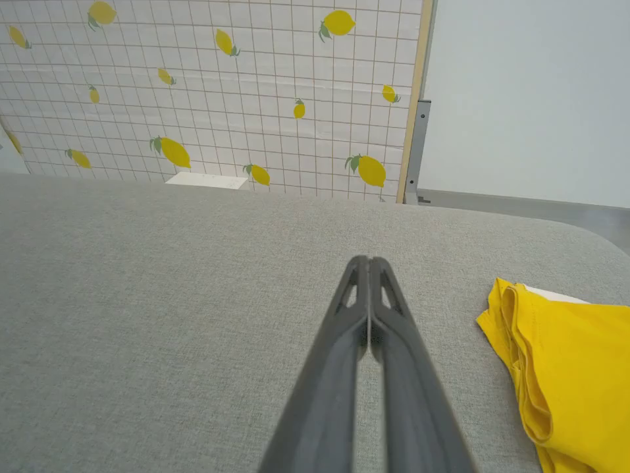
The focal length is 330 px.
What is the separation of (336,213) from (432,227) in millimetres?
124

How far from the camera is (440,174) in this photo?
1.05 metres

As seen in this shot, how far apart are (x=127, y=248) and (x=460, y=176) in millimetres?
996

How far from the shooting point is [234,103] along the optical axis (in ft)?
2.93

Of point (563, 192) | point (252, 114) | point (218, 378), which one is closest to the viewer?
point (218, 378)

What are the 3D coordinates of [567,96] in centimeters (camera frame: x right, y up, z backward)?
(73.2, 40.9, -84.3)

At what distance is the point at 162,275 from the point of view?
0.32 m

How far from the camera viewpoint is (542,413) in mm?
174

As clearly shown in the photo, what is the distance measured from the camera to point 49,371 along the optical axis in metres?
0.24

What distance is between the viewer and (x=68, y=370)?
0.24 m

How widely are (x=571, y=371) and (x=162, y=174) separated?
112.0 centimetres

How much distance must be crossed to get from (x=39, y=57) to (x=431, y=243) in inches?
45.52

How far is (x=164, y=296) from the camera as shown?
293 millimetres

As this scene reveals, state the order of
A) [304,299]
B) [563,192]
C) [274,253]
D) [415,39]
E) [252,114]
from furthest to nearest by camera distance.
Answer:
[563,192]
[252,114]
[415,39]
[274,253]
[304,299]

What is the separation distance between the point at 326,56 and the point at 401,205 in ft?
1.73

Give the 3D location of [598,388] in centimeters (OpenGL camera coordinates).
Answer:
(18.0, -9.7, -18.1)

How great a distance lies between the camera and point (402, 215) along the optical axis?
0.42 meters

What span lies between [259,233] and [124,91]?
0.83 metres

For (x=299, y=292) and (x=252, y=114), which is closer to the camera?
(x=299, y=292)

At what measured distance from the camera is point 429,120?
96.6 cm

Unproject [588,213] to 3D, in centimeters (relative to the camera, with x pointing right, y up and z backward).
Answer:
(100.0, 8.6, -105.8)

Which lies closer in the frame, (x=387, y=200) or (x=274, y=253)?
(x=274, y=253)

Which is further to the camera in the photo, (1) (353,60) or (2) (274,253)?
(1) (353,60)
